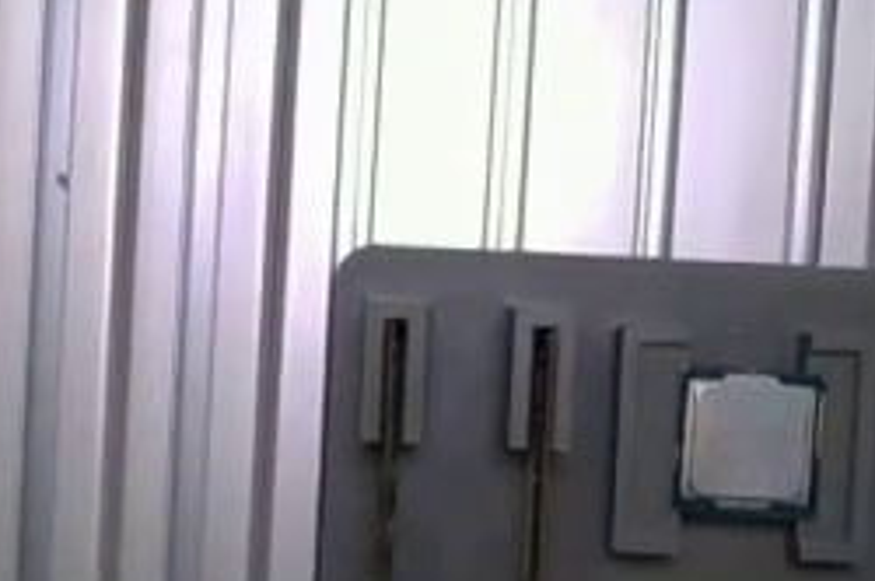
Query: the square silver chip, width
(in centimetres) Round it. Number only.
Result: 3
